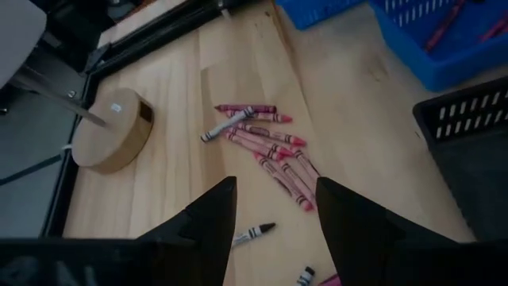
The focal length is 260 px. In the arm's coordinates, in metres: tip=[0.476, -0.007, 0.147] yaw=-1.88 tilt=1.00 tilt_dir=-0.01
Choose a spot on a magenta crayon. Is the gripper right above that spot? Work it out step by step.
Magenta crayon: at (294, 193)
Spot straight below the gripper: (338, 251)
Error right in the image ≈ -0.032 m
Error up in the image ≈ 0.054 m
Image right, in the arm's axes = (cos(yaw), sin(yaw)) = (cos(-1.88), sin(-1.88)) = (-0.304, -0.953)
Image up, in the arm's axes = (-sin(yaw), cos(yaw)) = (0.953, -0.304)
Move = error right × image right + error up × image up = -0.032 × (-0.304, -0.953) + 0.054 × (0.953, -0.304) = (0.061, 0.014) m
New position = tip + move = (0.476, -0.007) + (0.061, 0.014) = (0.537, 0.007) m
Distance to move = √(0.061² + 0.014²) = 0.063 m
Lined up (within 0.02 m)? 0.063 ≥ 0.02, so no
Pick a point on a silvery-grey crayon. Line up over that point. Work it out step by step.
Silvery-grey crayon: at (248, 111)
Spot straight below the gripper: (338, 251)
Error right in the image ≈ -0.075 m
Error up in the image ≈ 0.161 m
Image right, in the arm's axes = (cos(yaw), sin(yaw)) = (cos(-1.88), sin(-1.88)) = (-0.304, -0.953)
Image up, in the arm's axes = (-sin(yaw), cos(yaw)) = (0.953, -0.304)
Move = error right × image right + error up × image up = -0.075 × (-0.304, -0.953) + 0.161 × (0.953, -0.304) = (0.176, 0.023) m
New position = tip + move = (0.476, -0.007) + (0.176, 0.023) = (0.652, 0.016) m
Distance to move = √(0.176² + 0.023²) = 0.177 m
Lined up to begin with (within 0.02 m)? 0.177 ≥ 0.02, so no
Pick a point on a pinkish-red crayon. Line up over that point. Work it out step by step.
Pinkish-red crayon: at (255, 147)
Spot straight below the gripper: (338, 251)
Error right in the image ≈ -0.070 m
Error up in the image ≈ 0.114 m
Image right, in the arm's axes = (cos(yaw), sin(yaw)) = (cos(-1.88), sin(-1.88)) = (-0.304, -0.953)
Image up, in the arm's axes = (-sin(yaw), cos(yaw)) = (0.953, -0.304)
Move = error right × image right + error up × image up = -0.070 × (-0.304, -0.953) + 0.114 × (0.953, -0.304) = (0.130, 0.032) m
New position = tip + move = (0.476, -0.007) + (0.130, 0.032) = (0.606, 0.025) m
Distance to move = √(0.130² + 0.032²) = 0.134 m
Lined up to begin with (within 0.02 m)? 0.134 ≥ 0.02, so no
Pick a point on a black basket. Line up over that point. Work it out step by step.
Black basket: at (463, 117)
Spot straight below the gripper: (338, 251)
Error right in the image ≈ 0.115 m
Error up in the image ≈ 0.083 m
Image right, in the arm's axes = (cos(yaw), sin(yaw)) = (cos(-1.88), sin(-1.88)) = (-0.304, -0.953)
Image up, in the arm's axes = (-sin(yaw), cos(yaw)) = (0.953, -0.304)
Move = error right × image right + error up × image up = 0.115 × (-0.304, -0.953) + 0.083 × (0.953, -0.304) = (0.044, -0.135) m
New position = tip + move = (0.476, -0.007) + (0.044, -0.135) = (0.520, -0.142) m
Distance to move = √(0.044² + (-0.135)²) = 0.142 m
Lined up to begin with (within 0.02 m)? 0.142 ≥ 0.02, so no
